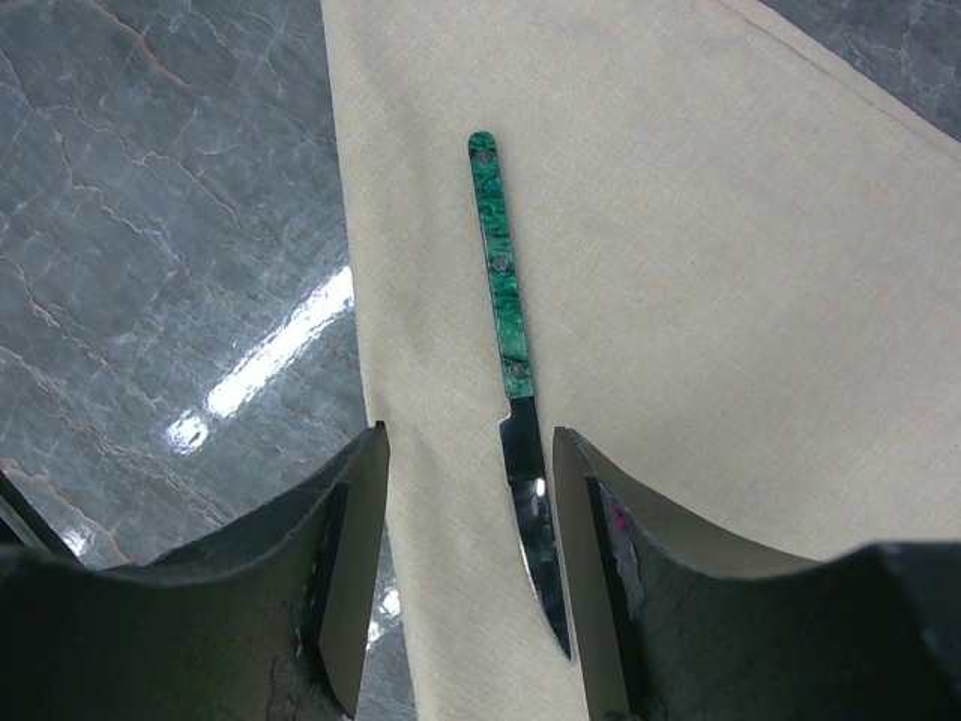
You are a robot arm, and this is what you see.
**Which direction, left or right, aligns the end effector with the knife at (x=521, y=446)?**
Should be right.

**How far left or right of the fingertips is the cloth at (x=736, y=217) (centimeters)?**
About 11.6 centimeters to the right.

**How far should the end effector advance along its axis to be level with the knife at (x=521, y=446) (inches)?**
Estimated 2.3 inches.

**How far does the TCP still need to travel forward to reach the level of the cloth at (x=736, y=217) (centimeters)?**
Roughly 13.3 centimeters.

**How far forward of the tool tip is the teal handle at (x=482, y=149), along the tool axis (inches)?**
Approx. 6.1 inches.

